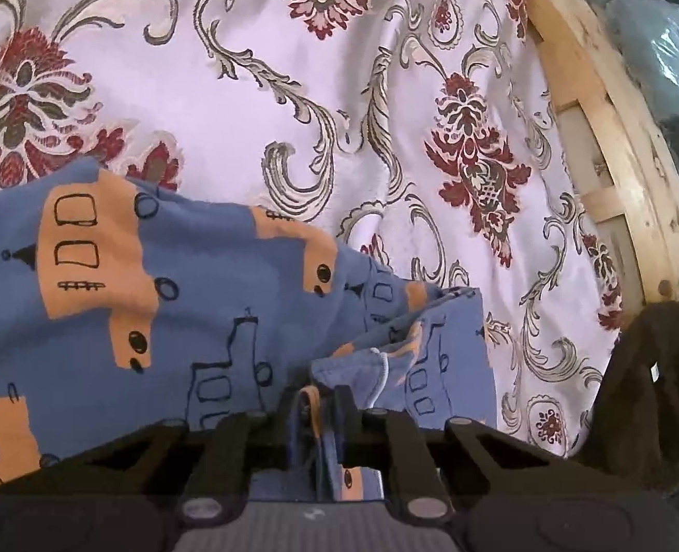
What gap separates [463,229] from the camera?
1.050ft

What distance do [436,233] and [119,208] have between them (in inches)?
9.19

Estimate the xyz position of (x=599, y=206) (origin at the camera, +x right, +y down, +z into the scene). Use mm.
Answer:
(403, -114, 489)

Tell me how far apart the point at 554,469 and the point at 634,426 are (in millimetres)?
401

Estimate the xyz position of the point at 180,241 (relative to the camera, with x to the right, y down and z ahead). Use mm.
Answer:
(-62, -14, 142)

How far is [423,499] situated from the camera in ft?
0.196

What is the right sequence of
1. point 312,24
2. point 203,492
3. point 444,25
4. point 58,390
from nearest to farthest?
point 203,492, point 58,390, point 312,24, point 444,25

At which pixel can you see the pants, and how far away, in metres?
[156, 317], 0.132 metres

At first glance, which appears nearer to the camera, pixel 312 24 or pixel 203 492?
pixel 203 492

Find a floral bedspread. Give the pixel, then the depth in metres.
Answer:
[260,74], 0.214 metres

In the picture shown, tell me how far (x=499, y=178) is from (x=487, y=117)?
7.4 centimetres

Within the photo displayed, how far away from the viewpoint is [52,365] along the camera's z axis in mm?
101

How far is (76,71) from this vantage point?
0.134 meters

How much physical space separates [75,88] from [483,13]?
440mm

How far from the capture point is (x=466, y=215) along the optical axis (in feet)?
1.072

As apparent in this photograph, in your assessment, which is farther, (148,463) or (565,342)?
(565,342)

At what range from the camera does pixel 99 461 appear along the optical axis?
0.213 ft

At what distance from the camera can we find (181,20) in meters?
0.176

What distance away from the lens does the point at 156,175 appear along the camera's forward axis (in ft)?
0.500

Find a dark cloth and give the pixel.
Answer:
[663, 385]
